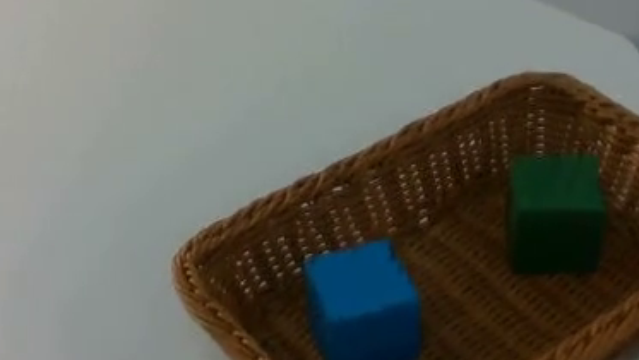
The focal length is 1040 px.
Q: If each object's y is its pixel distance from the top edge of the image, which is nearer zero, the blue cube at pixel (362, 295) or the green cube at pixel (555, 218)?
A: the green cube
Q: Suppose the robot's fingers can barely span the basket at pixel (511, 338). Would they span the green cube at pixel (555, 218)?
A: yes
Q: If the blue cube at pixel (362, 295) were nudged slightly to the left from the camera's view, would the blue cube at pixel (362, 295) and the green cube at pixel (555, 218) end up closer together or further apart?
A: further apart
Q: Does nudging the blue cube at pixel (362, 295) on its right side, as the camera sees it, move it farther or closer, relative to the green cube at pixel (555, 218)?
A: farther
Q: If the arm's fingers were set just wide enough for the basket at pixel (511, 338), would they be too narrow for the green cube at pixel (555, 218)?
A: no
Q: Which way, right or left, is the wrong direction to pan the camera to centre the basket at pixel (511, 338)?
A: left
